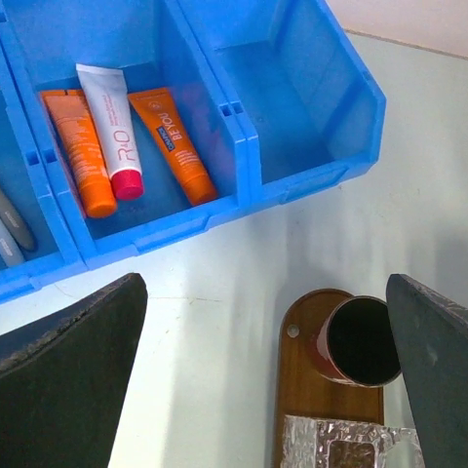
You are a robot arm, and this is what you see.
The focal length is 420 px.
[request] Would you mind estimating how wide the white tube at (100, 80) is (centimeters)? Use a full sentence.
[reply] The estimated width of the white tube at (100, 80) is 3.3 centimetres.
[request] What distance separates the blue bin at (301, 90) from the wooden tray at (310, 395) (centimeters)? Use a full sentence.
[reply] The distance separating the blue bin at (301, 90) and the wooden tray at (310, 395) is roughly 34.8 centimetres.
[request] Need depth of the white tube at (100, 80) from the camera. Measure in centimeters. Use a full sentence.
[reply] The camera is separated from the white tube at (100, 80) by 45.0 centimetres.
